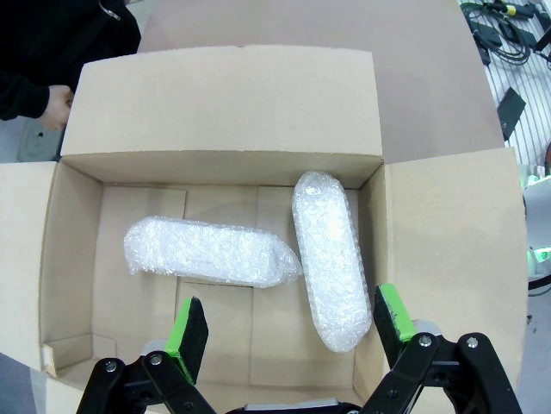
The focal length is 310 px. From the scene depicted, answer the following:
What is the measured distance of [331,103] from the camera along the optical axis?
0.936 feet

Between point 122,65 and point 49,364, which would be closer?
point 49,364

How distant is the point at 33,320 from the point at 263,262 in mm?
266

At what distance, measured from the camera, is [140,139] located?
285mm

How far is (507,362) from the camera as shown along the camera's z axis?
7.47 inches

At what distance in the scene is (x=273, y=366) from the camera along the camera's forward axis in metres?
0.337

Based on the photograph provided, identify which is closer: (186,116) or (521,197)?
(521,197)

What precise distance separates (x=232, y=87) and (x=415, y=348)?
27.7cm

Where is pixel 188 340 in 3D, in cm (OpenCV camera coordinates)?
(-3.2, 4.9, 10.9)

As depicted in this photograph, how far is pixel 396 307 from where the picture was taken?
110 mm

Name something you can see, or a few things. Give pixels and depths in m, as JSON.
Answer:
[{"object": "open cardboard box", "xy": [225, 96], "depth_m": 0.289}]

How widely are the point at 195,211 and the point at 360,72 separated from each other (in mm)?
249

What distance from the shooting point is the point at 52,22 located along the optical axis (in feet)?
1.236

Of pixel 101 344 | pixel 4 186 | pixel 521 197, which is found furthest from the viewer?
pixel 101 344

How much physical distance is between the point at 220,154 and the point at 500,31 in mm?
884

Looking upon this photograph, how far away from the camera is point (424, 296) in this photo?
0.242 meters

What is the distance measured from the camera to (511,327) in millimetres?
193

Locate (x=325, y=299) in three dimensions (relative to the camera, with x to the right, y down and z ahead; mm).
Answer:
(48, 83, 278)
